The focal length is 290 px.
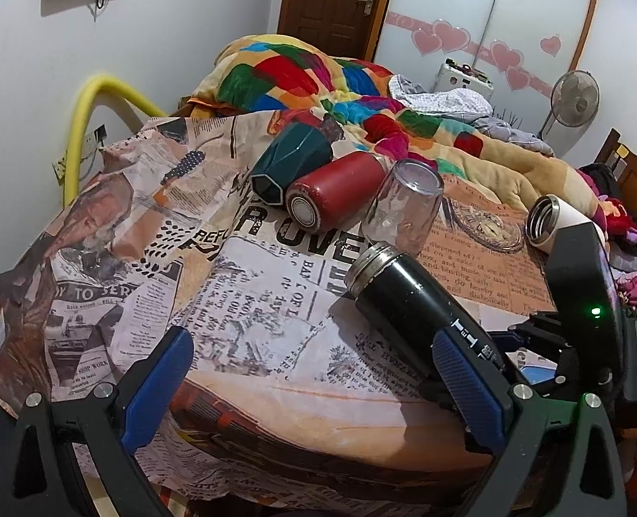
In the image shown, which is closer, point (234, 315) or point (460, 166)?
point (234, 315)

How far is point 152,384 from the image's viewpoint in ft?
0.25

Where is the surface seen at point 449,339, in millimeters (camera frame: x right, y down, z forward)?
(50, 31, 100)

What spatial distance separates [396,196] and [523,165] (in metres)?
0.65

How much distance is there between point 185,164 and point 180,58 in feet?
4.22

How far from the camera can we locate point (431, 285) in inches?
8.17

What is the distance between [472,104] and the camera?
82.3 cm

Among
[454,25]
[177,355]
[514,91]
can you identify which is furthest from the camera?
[514,91]

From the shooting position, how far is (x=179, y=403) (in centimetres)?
18.5

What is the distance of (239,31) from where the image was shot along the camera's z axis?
1703 millimetres

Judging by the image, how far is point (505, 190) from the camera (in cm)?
60.4

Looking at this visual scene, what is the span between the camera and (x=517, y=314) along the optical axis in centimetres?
27.8

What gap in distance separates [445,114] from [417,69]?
1.34m

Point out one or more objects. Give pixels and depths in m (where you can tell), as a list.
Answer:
- dark green cup [291,161]: 0.291 m
- white flask [553,222]: 0.303 m
- red cup [331,194]: 0.272 m
- clear glass [404,213]

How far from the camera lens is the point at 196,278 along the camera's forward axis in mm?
326

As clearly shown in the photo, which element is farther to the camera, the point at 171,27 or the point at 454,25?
the point at 454,25

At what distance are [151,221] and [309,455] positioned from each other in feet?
1.21

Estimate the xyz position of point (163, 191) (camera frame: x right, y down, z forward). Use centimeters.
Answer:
(-25.2, -10.8, 41.4)
